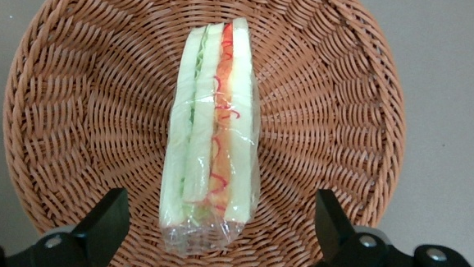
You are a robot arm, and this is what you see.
Prompt: Is the plastic-wrapped sandwich at (212, 152) a place that the basket at (328, 78) reaches by moving closer to the camera or farther from the camera?
A) closer
B) farther
Response: A

Prompt: The basket at (328, 78) is the destination. Which way should the plastic-wrapped sandwich at (212, 152) be pushed: left or right?
A) right
B) left
Response: A

Prompt: In the photo, compared with the plastic-wrapped sandwich at (212, 152), is the basket at (328, 78) down or up?
A) up
B) down
Response: A

